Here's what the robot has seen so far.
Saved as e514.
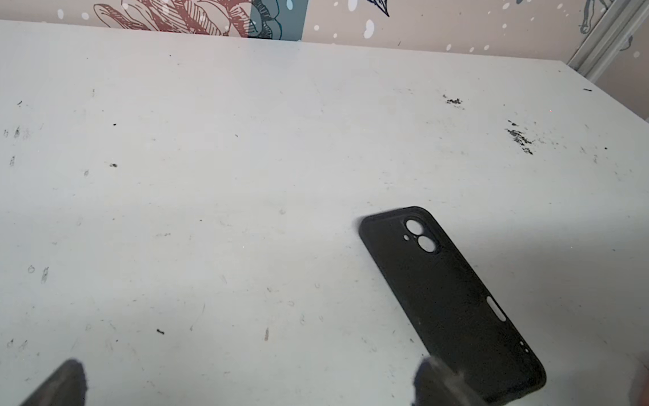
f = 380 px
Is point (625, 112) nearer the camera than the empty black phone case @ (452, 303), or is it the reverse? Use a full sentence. Point (625, 112) and the empty black phone case @ (452, 303) differ in depth, and the closer of them is the empty black phone case @ (452, 303).
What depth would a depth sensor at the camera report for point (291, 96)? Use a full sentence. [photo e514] Seen from the camera, point (291, 96) lies at a depth of 18.6 in.
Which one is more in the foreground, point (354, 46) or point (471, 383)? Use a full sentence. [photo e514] From the camera's viewpoint, the closer of point (354, 46) and point (471, 383) is point (471, 383).
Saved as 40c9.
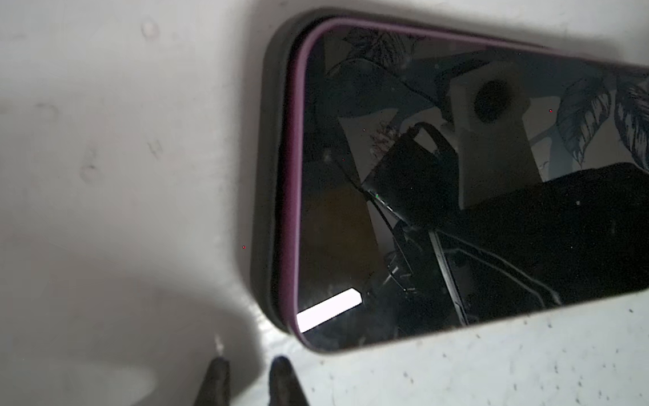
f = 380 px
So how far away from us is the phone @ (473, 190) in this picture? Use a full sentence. In camera coordinates, the phone @ (473, 190) has a depth of 4.5 in.
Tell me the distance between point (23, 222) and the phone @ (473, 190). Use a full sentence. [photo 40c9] Taking depth into account, point (23, 222) and the phone @ (473, 190) are 4.3 in apart.
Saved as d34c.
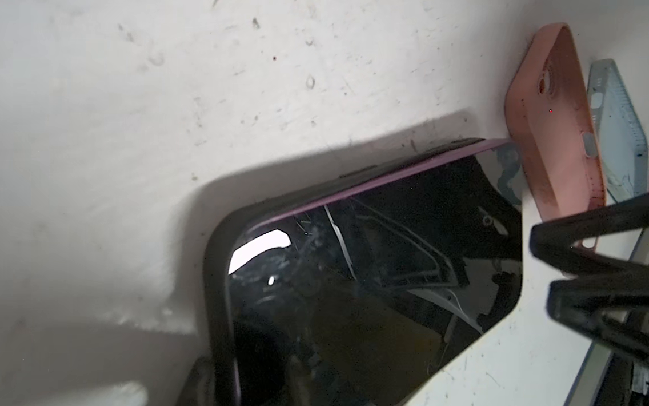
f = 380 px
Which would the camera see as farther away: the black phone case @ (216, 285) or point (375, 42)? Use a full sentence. Of the black phone case @ (216, 285) and point (375, 42), the camera is farther from point (375, 42).
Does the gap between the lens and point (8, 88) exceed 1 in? yes
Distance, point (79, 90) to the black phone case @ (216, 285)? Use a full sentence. Point (79, 90) and the black phone case @ (216, 285) sit about 2.0 in from each other.
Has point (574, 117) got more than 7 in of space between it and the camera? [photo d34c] yes
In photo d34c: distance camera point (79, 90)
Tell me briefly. The camera is separated from point (79, 90) by 2.6 in.
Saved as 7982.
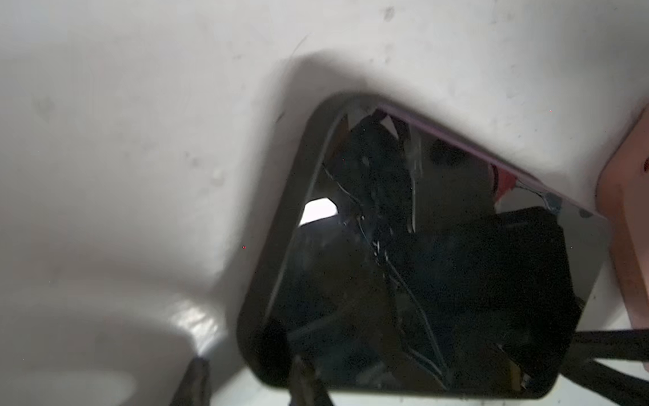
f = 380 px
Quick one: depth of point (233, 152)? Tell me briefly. From the lens, point (233, 152) is about 3.5 in away.
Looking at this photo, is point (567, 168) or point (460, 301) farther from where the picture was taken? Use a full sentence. Comparing point (460, 301) and point (567, 168), the more distant object is point (567, 168).
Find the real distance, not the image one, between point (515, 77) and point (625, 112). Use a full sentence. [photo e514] The direct distance between point (515, 77) and point (625, 112) works out to 6.6 in.
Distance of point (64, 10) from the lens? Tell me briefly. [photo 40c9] Point (64, 10) appears at a camera distance of 2.5 in.
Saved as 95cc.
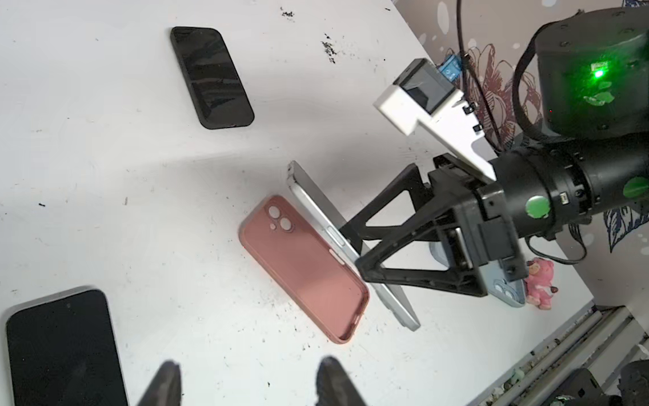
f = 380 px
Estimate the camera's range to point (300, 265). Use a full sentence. From the look of it, point (300, 265) is 16.8 in from the camera.
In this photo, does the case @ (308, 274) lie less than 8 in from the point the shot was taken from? no
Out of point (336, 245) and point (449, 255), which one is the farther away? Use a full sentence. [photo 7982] Between point (336, 245) and point (449, 255), the more distant from the lens is point (449, 255).
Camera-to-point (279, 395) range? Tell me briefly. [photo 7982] Looking through the camera, point (279, 395) is about 4.6 in away.
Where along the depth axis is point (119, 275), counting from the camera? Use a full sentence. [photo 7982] From where the picture was taken, point (119, 275) is about 3.2 in away.
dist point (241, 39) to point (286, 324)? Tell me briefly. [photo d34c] The distance of point (241, 39) from point (286, 324) is about 2.7 in.
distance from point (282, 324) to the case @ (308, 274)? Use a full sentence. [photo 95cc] A string stretched from point (282, 324) to the case @ (308, 274) would measure 2.4 in.
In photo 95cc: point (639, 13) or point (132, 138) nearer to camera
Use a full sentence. Between point (639, 13) and point (132, 138), the one that comes first in depth is point (639, 13).
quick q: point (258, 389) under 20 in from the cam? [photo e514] yes
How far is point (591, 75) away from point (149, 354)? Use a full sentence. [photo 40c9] Point (149, 354) lies at a distance from point (591, 75) of about 5.7 in.
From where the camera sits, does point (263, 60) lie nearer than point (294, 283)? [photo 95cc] no
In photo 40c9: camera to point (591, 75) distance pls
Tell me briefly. Point (591, 75) lies at roughly 5.1 in from the camera.
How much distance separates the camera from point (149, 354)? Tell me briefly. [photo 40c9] In camera coordinates, point (149, 354) has a depth of 3.5 in.
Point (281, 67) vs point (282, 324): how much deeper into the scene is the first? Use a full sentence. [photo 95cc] The distance from the camera to point (281, 67) exceeds that to point (282, 324) by 6.7 in.
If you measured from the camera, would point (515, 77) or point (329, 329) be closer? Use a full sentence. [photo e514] In the depth comparison of point (515, 77) and point (329, 329), the closer one is point (329, 329).
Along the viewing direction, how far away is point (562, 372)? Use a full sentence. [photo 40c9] From the look of it, point (562, 372) is 6.9 in from the camera.
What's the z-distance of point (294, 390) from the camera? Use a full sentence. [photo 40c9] Relative to the camera, point (294, 390) sits at a depth of 3.4 in.
